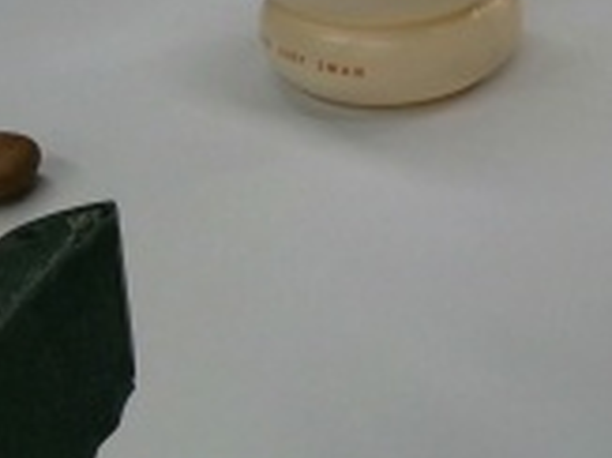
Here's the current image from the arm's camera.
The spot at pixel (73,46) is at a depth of 14.8 in.
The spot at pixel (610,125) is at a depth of 10.7 in.
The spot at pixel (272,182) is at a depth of 10.7 in.
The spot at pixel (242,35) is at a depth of 14.3 in.
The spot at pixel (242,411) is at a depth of 7.9 in.
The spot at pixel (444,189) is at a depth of 10.1 in.
